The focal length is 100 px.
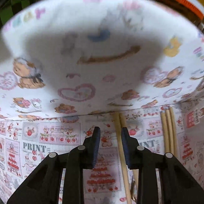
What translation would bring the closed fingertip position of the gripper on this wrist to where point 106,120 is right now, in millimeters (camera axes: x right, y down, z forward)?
(-3, -10, 18)

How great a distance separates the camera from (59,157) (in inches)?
2.56

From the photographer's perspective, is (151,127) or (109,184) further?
(151,127)

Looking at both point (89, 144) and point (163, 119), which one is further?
point (163, 119)

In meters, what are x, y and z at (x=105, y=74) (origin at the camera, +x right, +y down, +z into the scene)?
(0.002, -0.021, 0.072)

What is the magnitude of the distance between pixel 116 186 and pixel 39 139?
0.461ft

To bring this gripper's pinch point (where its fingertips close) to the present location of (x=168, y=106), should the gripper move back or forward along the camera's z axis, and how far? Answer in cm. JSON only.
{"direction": "forward", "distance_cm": 3.2}

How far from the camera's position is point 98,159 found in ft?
0.393

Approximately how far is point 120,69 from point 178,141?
17.7 centimetres

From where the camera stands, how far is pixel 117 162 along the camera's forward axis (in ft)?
0.387

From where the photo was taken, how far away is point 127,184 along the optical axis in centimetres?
10.0

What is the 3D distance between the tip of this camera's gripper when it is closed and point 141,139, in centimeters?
5.6

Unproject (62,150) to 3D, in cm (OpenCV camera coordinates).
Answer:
(-6.1, 7.2, 12.2)

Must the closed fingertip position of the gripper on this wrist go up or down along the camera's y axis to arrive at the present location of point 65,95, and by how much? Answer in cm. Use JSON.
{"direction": "up", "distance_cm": 4.5}

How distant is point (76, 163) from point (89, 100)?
69 mm

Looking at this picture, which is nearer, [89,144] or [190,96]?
[89,144]

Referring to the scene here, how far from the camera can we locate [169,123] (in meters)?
0.142

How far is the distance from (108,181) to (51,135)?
0.111 meters

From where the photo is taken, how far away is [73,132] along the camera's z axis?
13.7 centimetres

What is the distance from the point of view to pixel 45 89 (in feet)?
0.250

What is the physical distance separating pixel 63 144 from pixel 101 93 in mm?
97

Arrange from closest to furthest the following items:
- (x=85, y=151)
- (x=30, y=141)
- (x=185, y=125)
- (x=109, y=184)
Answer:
(x=85, y=151)
(x=109, y=184)
(x=30, y=141)
(x=185, y=125)

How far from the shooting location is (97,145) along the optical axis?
0.286ft

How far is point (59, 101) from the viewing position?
0.328 ft

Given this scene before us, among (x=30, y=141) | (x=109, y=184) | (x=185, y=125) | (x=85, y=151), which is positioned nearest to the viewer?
(x=85, y=151)

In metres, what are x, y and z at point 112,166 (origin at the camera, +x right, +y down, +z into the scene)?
(0.013, 0.092, 0.115)

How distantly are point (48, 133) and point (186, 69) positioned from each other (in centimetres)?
20.3
